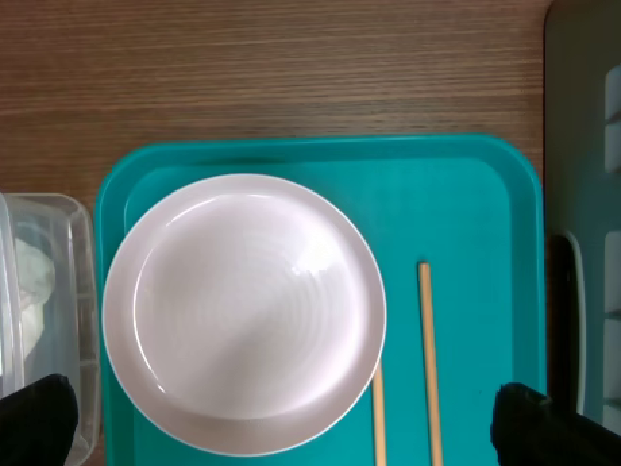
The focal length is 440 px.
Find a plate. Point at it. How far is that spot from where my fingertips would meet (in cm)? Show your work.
Where the fingertips would meet: at (281, 399), depth ≈ 9.5 cm
Plate: at (245, 309), depth ≈ 30.4 cm
Ahead = object depth - fingertip depth = 30.4 - 9.5 = 20.9 cm
Right of the fingertips ≈ -2.8 cm
Down from the fingertips ≈ 1.2 cm
Straight-line distance = sqrt(ahead^2 + right^2 + down^2) = sqrt(20.9^2 + (-2.8)^2 + 1.2^2) = 21.1 cm
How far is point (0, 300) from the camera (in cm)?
20.5
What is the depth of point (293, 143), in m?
0.29
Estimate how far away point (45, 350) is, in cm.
29.7
